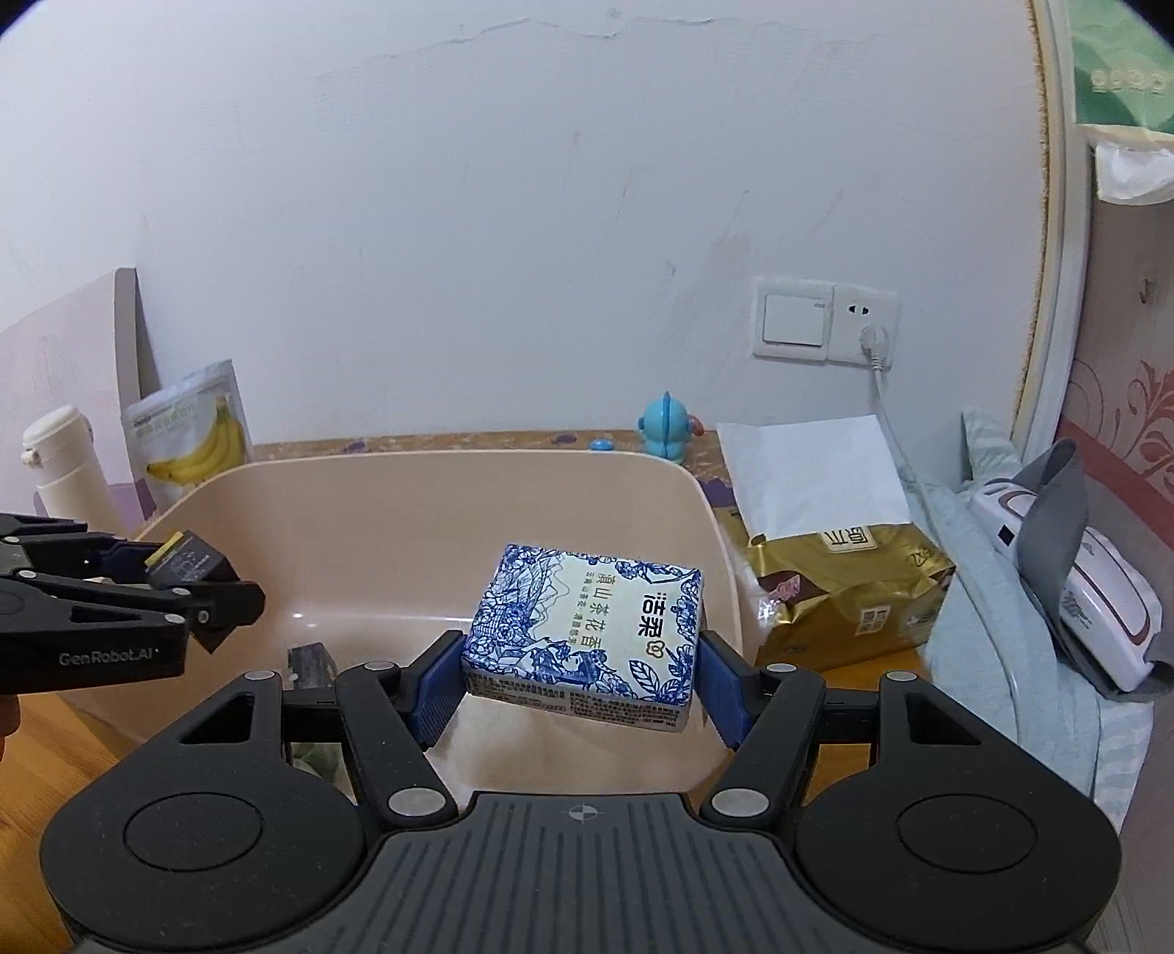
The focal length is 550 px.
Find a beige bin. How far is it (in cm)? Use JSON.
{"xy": [373, 555], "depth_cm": 32.8}
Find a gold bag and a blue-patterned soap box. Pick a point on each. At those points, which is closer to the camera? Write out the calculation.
Gold bag: pixel (850, 594), depth ≈ 26.3 cm
Blue-patterned soap box: pixel (577, 634), depth ≈ 13.2 cm
Comparison: 13.2 < 26.3
Closer to the camera: blue-patterned soap box
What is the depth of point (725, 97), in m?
0.41
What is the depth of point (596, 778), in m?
0.24
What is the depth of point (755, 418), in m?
0.59
